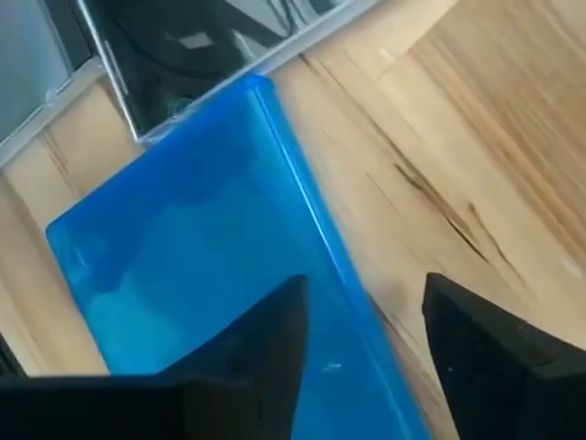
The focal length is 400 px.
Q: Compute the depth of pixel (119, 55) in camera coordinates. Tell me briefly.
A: It's 16 cm away.
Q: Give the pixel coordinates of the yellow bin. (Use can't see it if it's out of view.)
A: can't see it
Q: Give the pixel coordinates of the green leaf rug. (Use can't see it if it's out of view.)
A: can't see it
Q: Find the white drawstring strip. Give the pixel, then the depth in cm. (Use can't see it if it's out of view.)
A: can't see it
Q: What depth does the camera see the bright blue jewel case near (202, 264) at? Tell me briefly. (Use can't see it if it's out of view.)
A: The bright blue jewel case near (202, 264) sits about 15 cm away.
